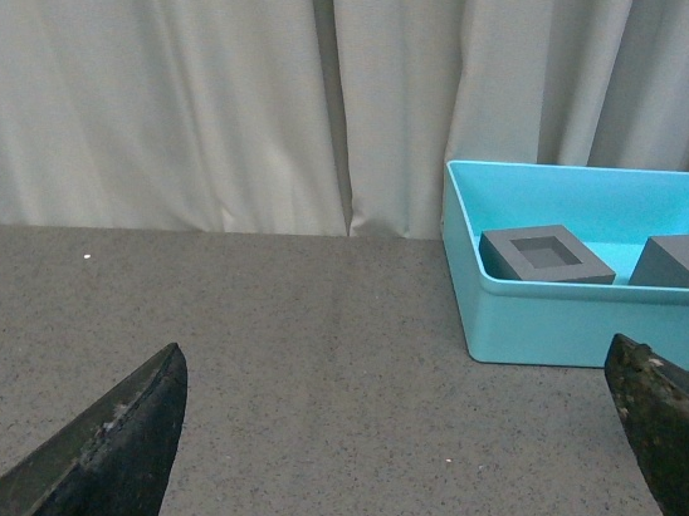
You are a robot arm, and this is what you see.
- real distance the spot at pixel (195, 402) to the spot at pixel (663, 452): 39 cm
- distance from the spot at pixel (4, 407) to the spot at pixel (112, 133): 32 cm
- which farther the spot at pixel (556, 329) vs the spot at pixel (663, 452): the spot at pixel (556, 329)
